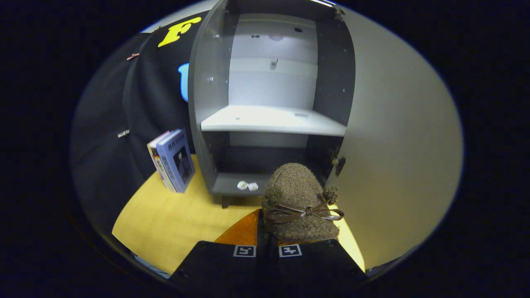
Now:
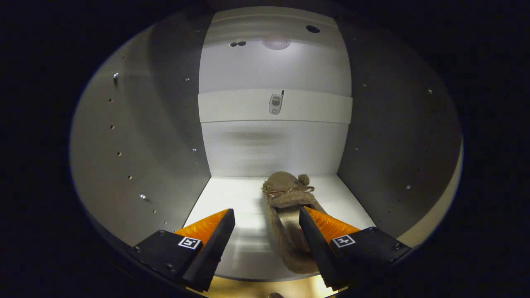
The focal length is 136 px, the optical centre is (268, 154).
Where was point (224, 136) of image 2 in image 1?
[243, 80]
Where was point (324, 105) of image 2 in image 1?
[300, 68]
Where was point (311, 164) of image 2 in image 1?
[293, 101]
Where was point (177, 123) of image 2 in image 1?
[224, 66]
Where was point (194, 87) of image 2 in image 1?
[230, 54]
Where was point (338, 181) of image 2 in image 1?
[311, 110]
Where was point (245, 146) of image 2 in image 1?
[255, 86]
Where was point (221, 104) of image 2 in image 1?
[244, 64]
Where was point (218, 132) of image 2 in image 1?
[239, 78]
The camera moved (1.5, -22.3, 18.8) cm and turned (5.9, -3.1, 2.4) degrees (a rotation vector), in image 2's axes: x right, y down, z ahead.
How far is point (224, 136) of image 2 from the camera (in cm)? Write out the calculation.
Match in image 1: (243, 80)
Lens distortion: too large to triangulate
Estimated depth ≈ 28.4 cm
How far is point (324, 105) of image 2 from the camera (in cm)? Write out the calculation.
Match in image 1: (300, 68)
Lens distortion: too large to triangulate
Estimated depth ≈ 25.3 cm
